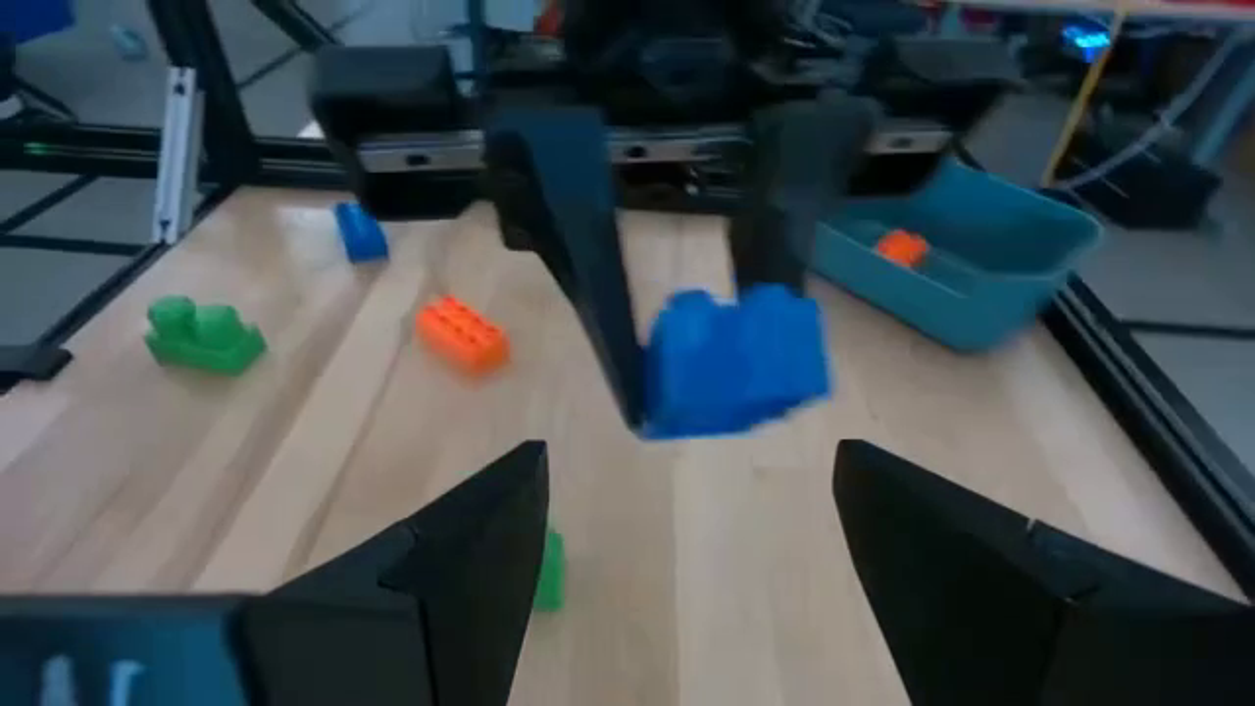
<question>To stack the blue block at column 734, row 353 on top of the green block at column 202, row 340, which way across the picture must the blue block at column 734, row 353 be moved, right or left?</question>
<answer>Left.</answer>
<question>If the image were flipped left-to-right, on which side of the orange block at column 467, row 342 would the blue block at column 734, row 353 be, left or right?</question>
<answer>Left.</answer>
<question>In this photo, which edge of the orange block at column 467, row 342 faces toward the green block at column 202, row 340: right or left?</question>
<answer>Left.</answer>
